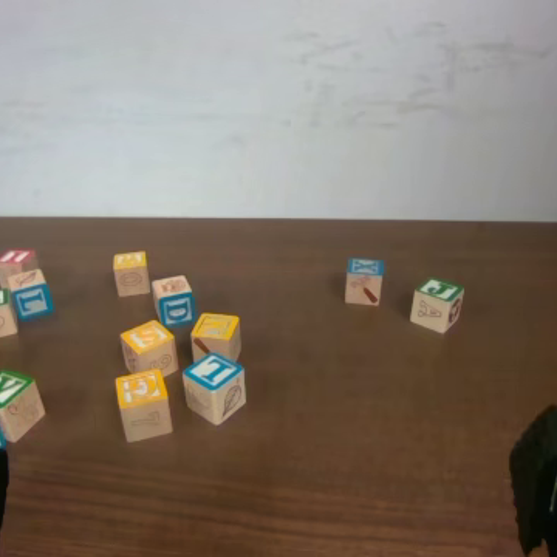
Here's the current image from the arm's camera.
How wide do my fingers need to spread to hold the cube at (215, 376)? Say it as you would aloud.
Four centimetres.

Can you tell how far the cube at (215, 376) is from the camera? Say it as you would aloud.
Thirty-three centimetres.

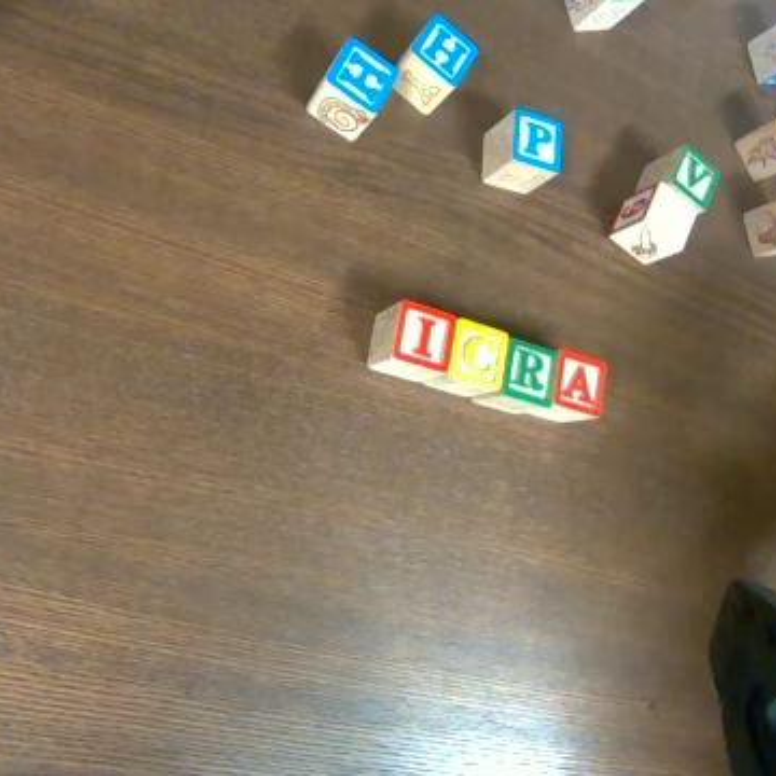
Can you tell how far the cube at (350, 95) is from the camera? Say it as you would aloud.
Thirty-three centimetres.

